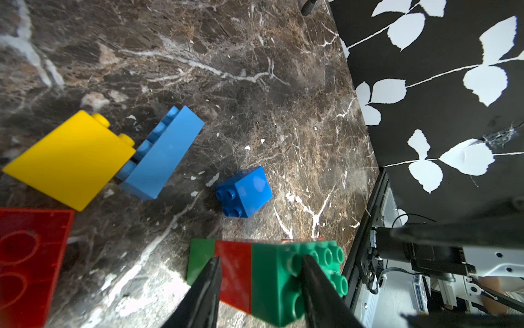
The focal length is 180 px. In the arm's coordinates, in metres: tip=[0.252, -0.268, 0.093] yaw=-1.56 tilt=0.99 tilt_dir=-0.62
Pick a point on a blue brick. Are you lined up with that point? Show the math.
Blue brick: pixel (144, 174)
Spot straight below the gripper: (257, 263)
Error right in the image ~ -0.048 m
Error up in the image ~ 0.046 m
Image right, in the arm's axes = (cos(yaw), sin(yaw)) = (cos(-1.56), sin(-1.56)) = (0.011, -1.000)
Image up, in the arm's axes = (-sin(yaw), cos(yaw)) = (1.000, 0.011)
Move = error right * image right + error up * image up = -0.048 * (0.011, -1.000) + 0.046 * (1.000, 0.011) = (0.045, 0.049) m
New position = tip + move = (0.252, -0.268) + (0.045, 0.049) = (0.297, -0.219) m
Length of the move = sqrt(0.045**2 + 0.049**2) = 0.067 m
Lined up (within 0.02 m)? 0.067 >= 0.02, so no
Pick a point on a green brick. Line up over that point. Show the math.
Green brick: pixel (202, 246)
Spot straight below the gripper: (257, 263)
Error right in the image ~ 0.000 m
Error up in the image ~ 0.001 m
Image right, in the arm's axes = (cos(yaw), sin(yaw)) = (cos(-1.56), sin(-1.56)) = (0.011, -1.000)
Image up, in the arm's axes = (-sin(yaw), cos(yaw)) = (1.000, 0.011)
Move = error right * image right + error up * image up = 0.000 * (0.011, -1.000) + 0.001 * (1.000, 0.011) = (0.001, 0.000) m
New position = tip + move = (0.252, -0.268) + (0.001, 0.000) = (0.253, -0.268) m
Length of the move = sqrt(0.001**2 + 0.000**2) = 0.001 m
Lined up before the move (within 0.02 m)? 0.001 < 0.02, so yes
